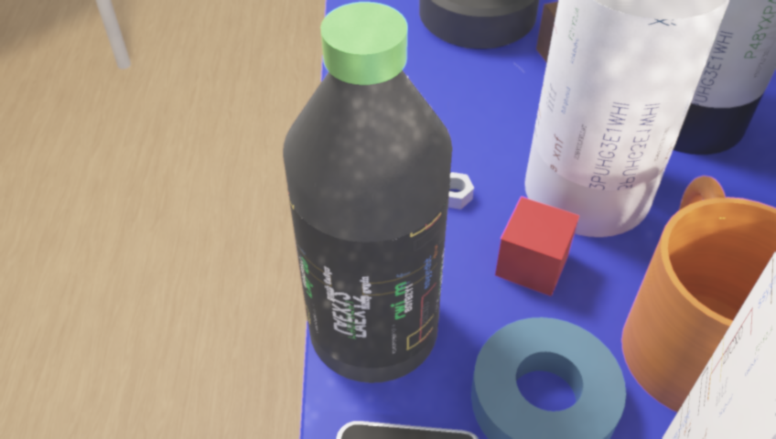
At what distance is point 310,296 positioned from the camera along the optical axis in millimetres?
361

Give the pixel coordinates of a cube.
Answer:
(535,245)

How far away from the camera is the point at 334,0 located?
610mm

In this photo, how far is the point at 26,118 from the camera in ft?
5.194

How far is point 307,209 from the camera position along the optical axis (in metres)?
0.308

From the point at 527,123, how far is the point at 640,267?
129mm

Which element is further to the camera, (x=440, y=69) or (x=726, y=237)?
(x=440, y=69)

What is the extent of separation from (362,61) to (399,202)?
5.7cm

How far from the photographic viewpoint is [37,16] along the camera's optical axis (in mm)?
1807

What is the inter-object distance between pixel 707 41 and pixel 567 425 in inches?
7.42

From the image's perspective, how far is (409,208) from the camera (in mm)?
299

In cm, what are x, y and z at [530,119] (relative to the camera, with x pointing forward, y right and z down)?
(52.1, 9.5, -6.7)

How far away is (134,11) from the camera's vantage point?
5.971 ft

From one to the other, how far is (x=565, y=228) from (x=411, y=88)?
0.161 meters

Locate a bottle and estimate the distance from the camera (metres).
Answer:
(369, 200), 0.292 metres

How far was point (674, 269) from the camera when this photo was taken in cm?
40.5

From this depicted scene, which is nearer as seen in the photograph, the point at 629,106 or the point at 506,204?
the point at 629,106

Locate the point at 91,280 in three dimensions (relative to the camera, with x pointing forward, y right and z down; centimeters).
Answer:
(132.1, -50.1, 10.3)

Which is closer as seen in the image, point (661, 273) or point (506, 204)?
point (661, 273)
